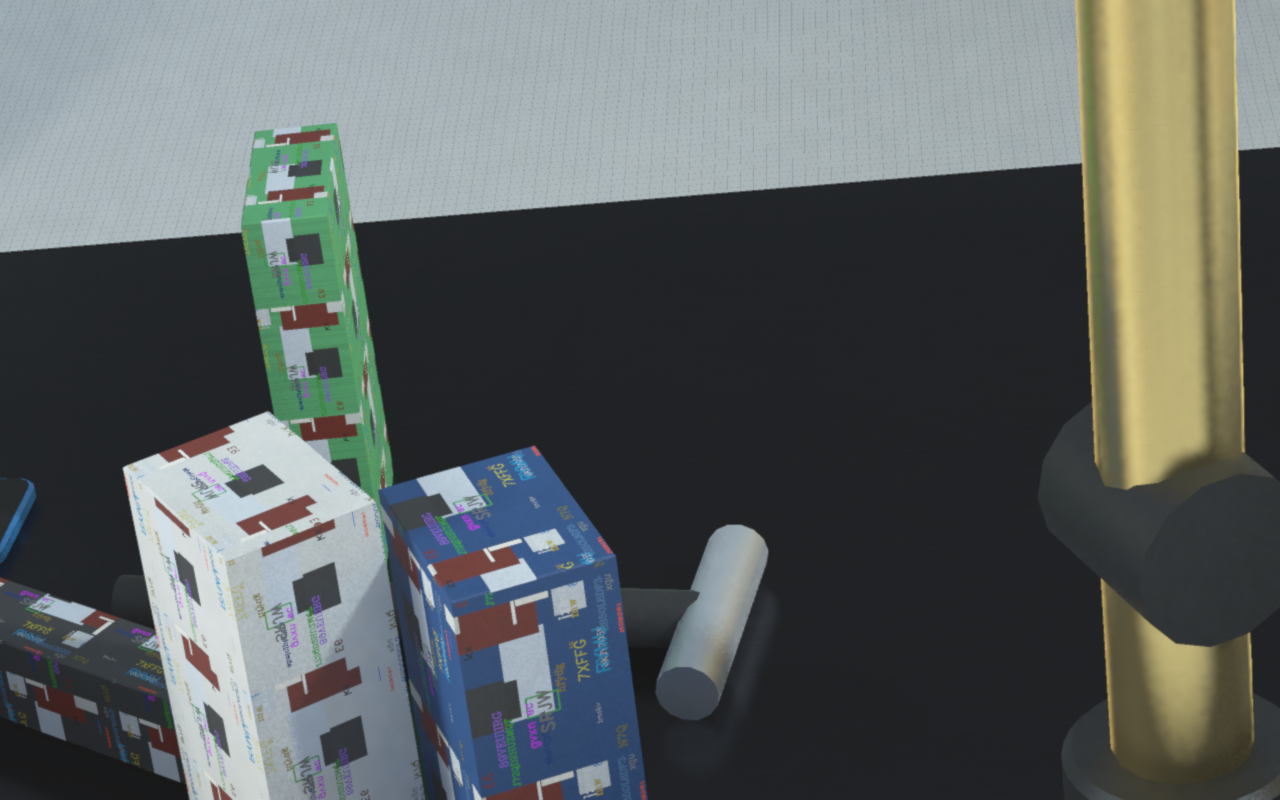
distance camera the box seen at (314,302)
1.69 metres
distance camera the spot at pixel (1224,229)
1.39 metres
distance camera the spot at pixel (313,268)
1.68 metres
